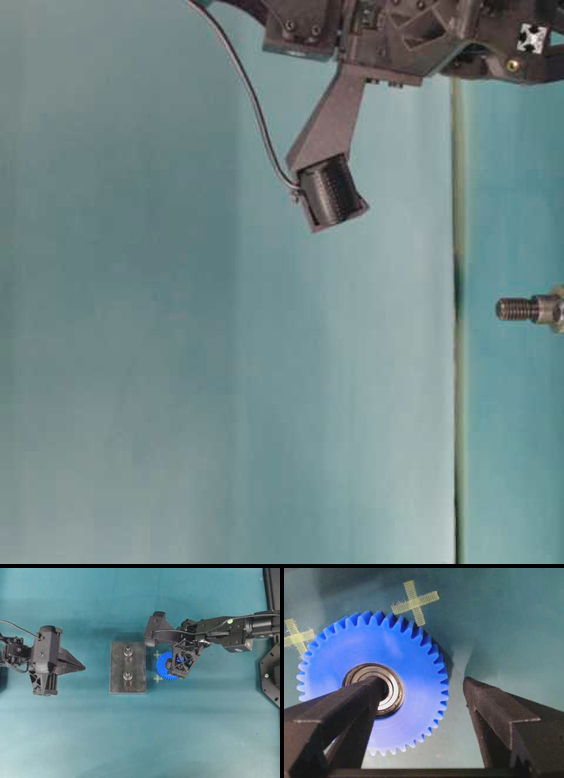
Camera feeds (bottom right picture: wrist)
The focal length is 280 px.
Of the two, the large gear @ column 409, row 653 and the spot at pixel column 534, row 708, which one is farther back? the large gear @ column 409, row 653
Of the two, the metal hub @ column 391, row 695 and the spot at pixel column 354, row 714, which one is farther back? the metal hub @ column 391, row 695
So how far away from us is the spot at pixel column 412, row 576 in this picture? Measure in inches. 6.0 inches
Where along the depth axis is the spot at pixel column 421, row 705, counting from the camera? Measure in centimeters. 16.0 centimeters
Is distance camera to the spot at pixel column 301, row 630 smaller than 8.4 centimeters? no
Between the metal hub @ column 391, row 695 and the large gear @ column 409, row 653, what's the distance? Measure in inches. 1.1 inches
